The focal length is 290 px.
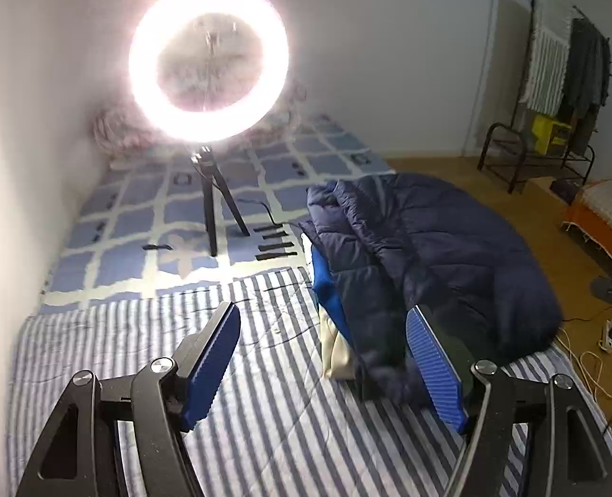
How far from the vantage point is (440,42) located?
1.395 metres

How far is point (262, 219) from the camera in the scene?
0.680 meters

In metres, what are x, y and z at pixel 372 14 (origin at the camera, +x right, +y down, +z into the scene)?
(0.355, -1.302, 1.225)

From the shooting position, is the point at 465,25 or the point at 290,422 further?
the point at 465,25

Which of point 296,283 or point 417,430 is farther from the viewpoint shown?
point 296,283

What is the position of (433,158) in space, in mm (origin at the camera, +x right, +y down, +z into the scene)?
(931, -650, 1939)

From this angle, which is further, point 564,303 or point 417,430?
point 564,303

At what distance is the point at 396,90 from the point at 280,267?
1539mm

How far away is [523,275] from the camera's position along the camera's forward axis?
30.0 cm

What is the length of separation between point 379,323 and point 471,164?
216.4 centimetres

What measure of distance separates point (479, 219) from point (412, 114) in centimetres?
161.4

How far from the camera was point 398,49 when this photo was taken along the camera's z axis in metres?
1.389

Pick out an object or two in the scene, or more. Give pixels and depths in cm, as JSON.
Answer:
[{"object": "striped sheet", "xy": [271, 431], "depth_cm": 32.2}]

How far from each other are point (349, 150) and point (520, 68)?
6.690ft

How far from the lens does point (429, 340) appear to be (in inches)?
3.64

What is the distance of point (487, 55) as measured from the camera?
149.3 cm

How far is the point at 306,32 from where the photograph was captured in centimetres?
123.4

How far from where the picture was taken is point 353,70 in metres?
1.428
